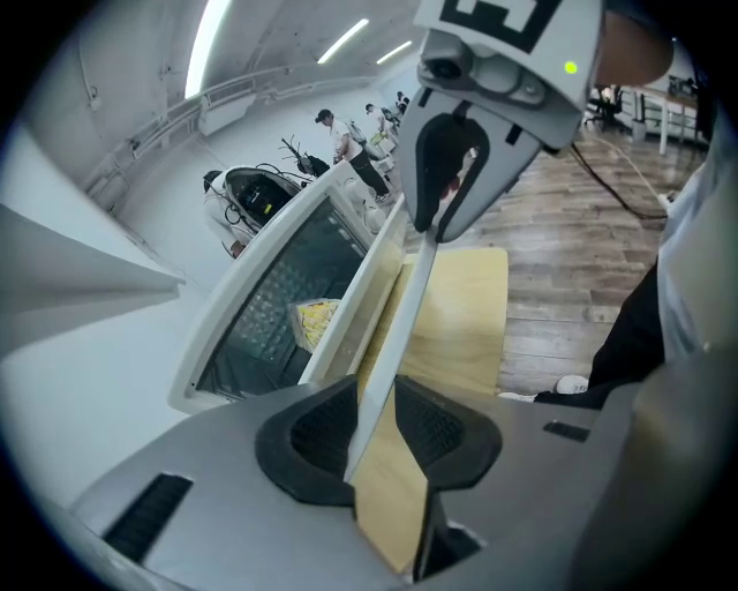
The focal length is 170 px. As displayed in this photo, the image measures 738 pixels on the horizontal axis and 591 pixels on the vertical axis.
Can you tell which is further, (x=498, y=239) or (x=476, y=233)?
(x=476, y=233)

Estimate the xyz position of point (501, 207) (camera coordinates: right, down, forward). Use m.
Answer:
(1.154, -0.771, 1.263)

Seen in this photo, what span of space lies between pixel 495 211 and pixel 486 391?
5.445ft

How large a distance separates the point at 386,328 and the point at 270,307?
0.997ft

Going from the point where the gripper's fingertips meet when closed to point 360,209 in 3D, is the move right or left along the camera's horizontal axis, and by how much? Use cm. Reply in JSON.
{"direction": "left", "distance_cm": 2.9}

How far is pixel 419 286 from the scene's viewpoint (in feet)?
0.406

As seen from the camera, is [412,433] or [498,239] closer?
[412,433]

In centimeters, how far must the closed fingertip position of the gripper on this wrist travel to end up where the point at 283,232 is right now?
19.5

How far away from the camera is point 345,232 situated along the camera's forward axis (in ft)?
1.038

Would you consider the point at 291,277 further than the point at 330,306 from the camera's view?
Yes

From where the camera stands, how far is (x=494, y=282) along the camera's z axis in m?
0.280

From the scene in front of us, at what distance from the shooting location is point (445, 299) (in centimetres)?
32.0

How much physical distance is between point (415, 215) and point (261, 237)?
6.85 inches

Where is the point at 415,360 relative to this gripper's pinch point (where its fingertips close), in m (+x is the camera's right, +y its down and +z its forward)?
(0.066, 0.064, 0.174)

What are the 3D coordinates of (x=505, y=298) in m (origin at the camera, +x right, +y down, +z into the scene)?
(0.224, 0.009, 0.251)

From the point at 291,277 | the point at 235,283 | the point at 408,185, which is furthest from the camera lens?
the point at 291,277

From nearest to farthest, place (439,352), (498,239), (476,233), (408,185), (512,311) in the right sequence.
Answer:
1. (408,185)
2. (439,352)
3. (512,311)
4. (498,239)
5. (476,233)

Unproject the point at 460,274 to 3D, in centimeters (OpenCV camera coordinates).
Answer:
(18.0, -3.8, 33.2)

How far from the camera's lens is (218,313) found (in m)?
0.145

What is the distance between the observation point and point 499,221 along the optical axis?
120.1cm

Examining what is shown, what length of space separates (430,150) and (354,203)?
192 mm

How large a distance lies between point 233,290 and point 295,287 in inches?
12.57

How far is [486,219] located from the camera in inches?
50.77

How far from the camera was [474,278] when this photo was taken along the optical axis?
30.7 centimetres

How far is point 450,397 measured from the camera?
6.7 centimetres

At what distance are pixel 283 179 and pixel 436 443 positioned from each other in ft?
3.723

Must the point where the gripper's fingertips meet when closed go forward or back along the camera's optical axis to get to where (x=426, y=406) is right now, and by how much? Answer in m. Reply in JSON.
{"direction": "back", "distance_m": 0.038}
